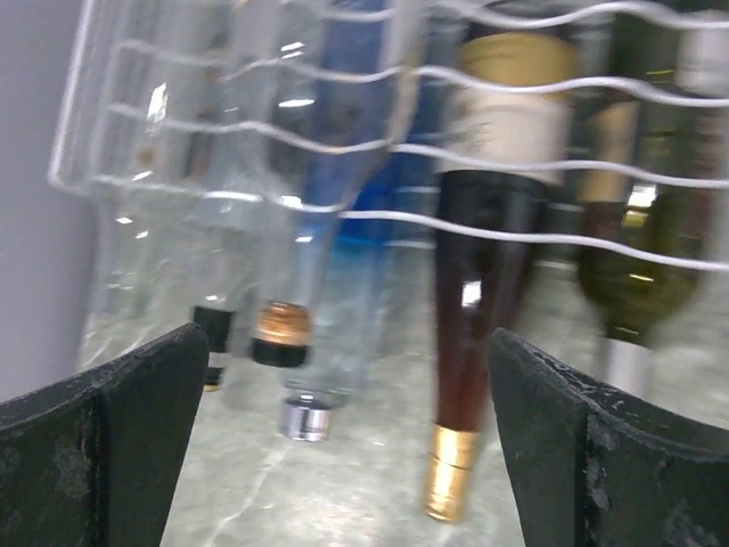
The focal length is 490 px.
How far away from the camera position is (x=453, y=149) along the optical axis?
0.987 ft

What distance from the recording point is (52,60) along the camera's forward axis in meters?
0.38

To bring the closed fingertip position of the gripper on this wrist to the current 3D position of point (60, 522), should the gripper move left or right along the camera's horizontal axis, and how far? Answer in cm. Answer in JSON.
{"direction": "left", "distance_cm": 4.4}

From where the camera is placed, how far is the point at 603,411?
0.277ft

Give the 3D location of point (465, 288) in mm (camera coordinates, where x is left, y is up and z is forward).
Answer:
(-62, -9, 303)

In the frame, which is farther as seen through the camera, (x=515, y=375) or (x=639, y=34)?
(x=639, y=34)

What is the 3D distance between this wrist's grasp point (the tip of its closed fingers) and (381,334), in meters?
0.22

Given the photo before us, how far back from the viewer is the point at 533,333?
34.8cm

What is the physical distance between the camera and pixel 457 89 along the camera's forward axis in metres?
0.30

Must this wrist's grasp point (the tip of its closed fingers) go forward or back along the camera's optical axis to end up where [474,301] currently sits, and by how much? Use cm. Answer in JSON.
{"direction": "forward", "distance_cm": 15.4}

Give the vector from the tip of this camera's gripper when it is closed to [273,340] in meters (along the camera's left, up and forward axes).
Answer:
(0.036, -0.012, 0.076)

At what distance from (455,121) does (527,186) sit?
0.199 ft

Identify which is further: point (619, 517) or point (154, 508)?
point (154, 508)

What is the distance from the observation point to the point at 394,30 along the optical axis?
265 millimetres

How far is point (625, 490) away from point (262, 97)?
274 millimetres

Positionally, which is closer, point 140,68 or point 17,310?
point 140,68

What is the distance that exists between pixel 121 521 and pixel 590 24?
1.138 feet

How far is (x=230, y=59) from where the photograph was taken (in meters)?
0.29

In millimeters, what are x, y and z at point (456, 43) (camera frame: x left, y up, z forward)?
(-60, 149, 319)

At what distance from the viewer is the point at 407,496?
35.2 centimetres

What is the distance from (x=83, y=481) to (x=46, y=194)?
384mm

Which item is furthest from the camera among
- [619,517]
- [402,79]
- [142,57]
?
[142,57]

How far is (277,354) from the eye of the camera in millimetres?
225

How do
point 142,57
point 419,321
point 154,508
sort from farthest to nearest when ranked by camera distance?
point 419,321 > point 142,57 > point 154,508

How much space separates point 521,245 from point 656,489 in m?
0.25

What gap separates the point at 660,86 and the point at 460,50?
11.6cm

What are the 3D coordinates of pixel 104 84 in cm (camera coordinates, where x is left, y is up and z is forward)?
(14.7, 10.6, 27.6)
